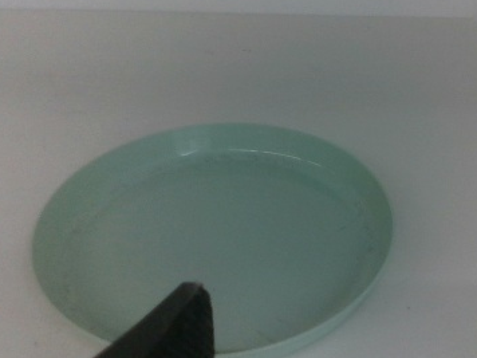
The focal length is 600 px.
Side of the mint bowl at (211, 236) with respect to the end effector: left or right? left
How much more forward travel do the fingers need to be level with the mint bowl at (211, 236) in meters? 0.202
